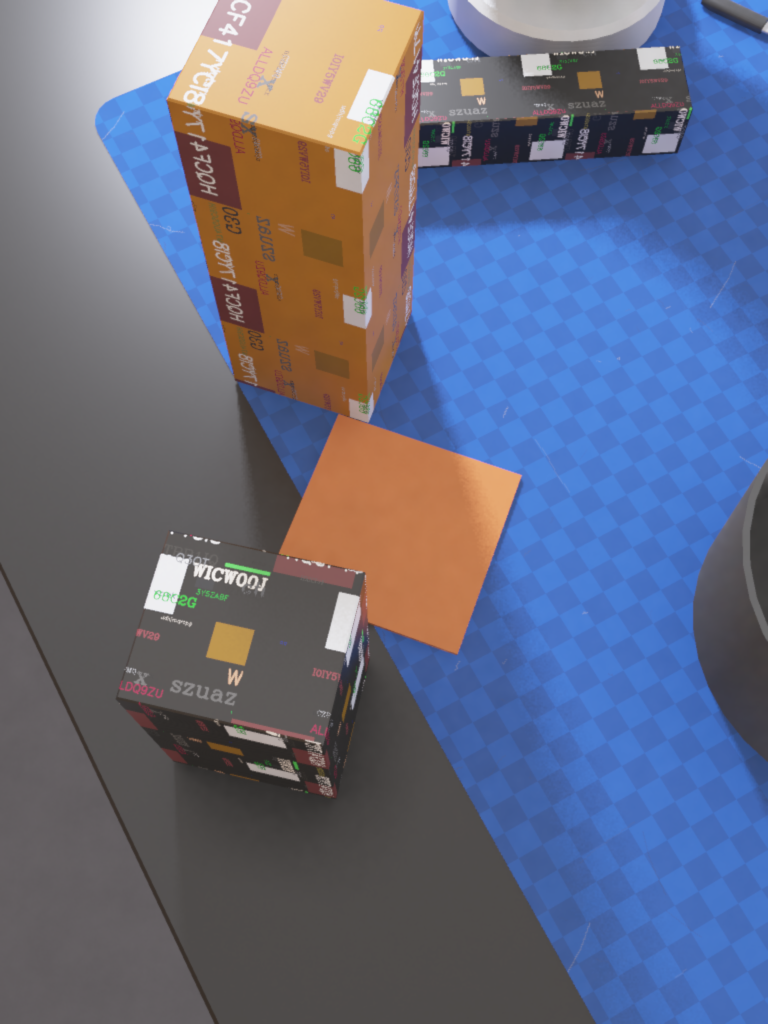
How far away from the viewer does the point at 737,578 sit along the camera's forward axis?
494 mm

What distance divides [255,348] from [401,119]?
0.510 ft

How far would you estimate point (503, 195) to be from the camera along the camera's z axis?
2.189 ft

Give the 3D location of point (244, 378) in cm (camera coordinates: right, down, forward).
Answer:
(-7.2, -6.9, 61.6)

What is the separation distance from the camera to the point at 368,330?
1.751 ft

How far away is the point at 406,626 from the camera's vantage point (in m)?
0.571

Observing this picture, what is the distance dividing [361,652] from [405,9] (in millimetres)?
256

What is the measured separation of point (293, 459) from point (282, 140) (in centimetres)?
21.1

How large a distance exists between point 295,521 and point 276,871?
0.167 meters

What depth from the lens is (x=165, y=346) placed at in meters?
0.632

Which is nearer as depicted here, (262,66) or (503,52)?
(262,66)

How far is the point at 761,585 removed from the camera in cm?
57.8

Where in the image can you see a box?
(306,188)

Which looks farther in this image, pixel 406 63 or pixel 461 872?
pixel 461 872

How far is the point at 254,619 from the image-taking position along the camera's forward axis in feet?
1.448

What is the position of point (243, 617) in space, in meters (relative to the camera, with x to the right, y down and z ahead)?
(-0.052, 0.039, 0.441)

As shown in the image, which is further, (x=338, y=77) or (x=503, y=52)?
(x=503, y=52)

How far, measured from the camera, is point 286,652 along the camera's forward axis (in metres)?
0.437
